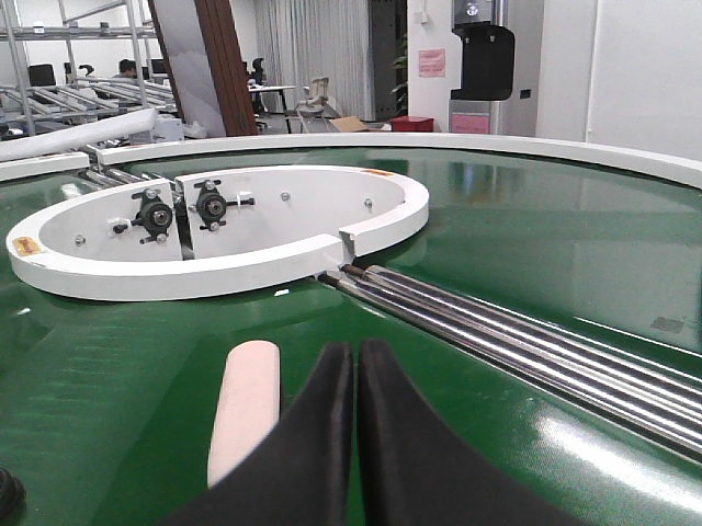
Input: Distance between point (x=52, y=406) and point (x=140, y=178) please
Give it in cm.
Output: 99.0 centimetres.
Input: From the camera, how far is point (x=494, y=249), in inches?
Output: 29.5 inches.
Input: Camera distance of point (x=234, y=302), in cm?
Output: 60.5 centimetres.
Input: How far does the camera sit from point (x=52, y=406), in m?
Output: 0.437 metres.
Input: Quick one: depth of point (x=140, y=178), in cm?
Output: 134.1 centimetres.
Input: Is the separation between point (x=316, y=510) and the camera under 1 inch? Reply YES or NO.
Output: NO.
